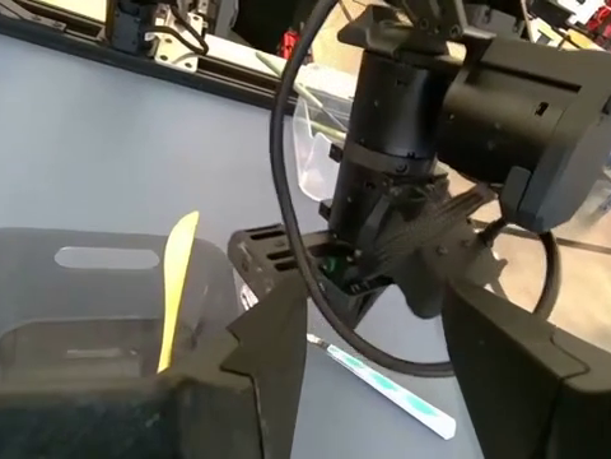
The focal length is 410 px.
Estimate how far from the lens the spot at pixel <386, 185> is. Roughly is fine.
I'd say 22 cm.

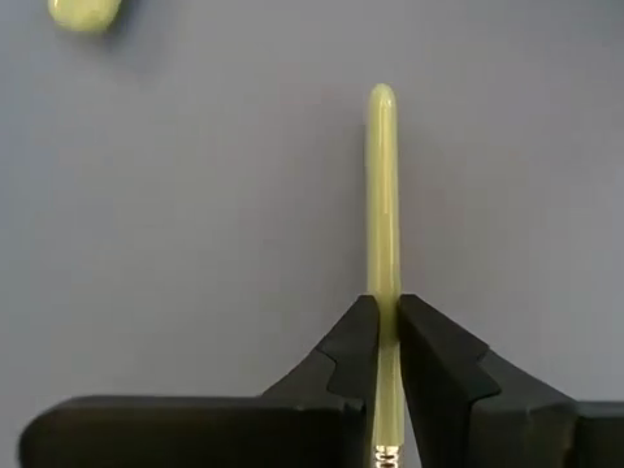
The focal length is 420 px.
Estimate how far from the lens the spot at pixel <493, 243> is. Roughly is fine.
I'd say 12 cm.

